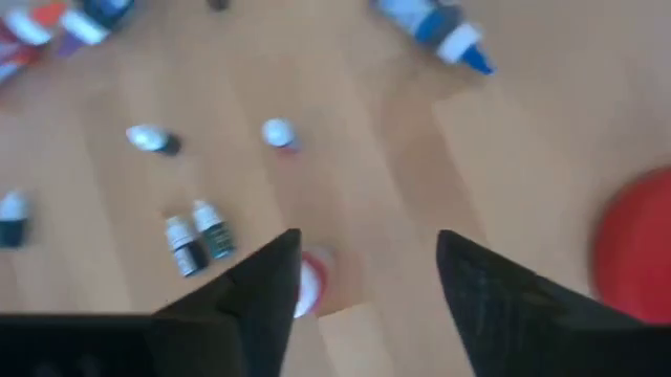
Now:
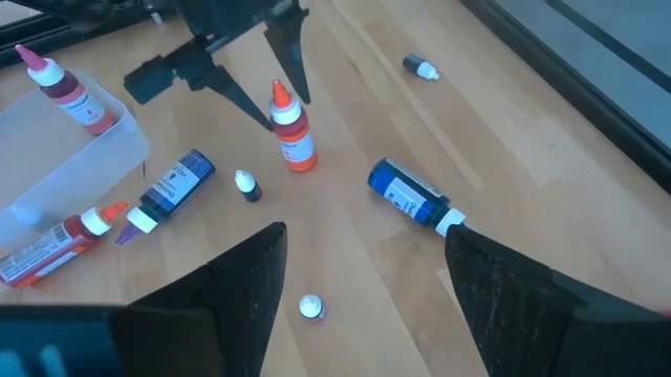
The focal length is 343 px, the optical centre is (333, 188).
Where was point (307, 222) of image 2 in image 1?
[284, 39]
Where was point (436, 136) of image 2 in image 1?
out of view
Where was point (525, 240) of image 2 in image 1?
[549, 74]
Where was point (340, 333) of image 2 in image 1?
[314, 166]
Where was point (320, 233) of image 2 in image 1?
[299, 52]
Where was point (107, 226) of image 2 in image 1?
[45, 35]
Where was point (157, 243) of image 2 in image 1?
[110, 58]
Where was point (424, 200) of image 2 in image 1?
[428, 12]
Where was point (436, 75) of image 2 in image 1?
out of view
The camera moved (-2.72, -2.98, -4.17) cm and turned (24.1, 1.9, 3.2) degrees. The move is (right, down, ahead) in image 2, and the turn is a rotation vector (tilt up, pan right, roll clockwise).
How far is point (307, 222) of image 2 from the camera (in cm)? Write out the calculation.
Same point in image 1: (284, 39)
Lens distortion: small
Without the rotation = (284, 39) rotated by (-24.1, -1.9, -3.2) degrees = (273, 194)
Parallax in x = 273 - 307 = -34 px
Pixels from centre = 273 - 333 = -60 px
Depth = (focal length × move right - pixels from centre × move ahead) / parallax = (343 × (-2.72) - (-60) × (-4.17)) / (-34) = (-932.96 - 250.2) / (-34) = -1183.16 / (-34) = 34.8 cm
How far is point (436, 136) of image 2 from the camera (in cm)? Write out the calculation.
Same point in image 1: out of view, so can't triangulate
Estimated depth ≈ 38.4 cm
